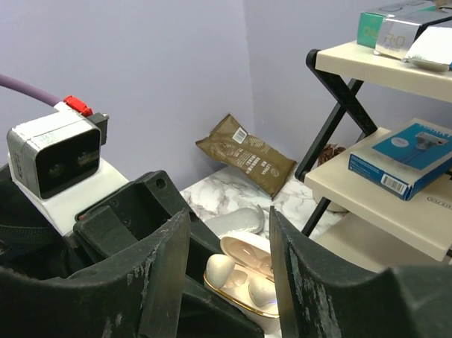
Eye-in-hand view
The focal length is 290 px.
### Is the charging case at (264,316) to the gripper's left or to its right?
Hmm, right.

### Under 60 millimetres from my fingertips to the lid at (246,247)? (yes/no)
yes

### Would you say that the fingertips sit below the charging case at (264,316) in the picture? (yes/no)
No.

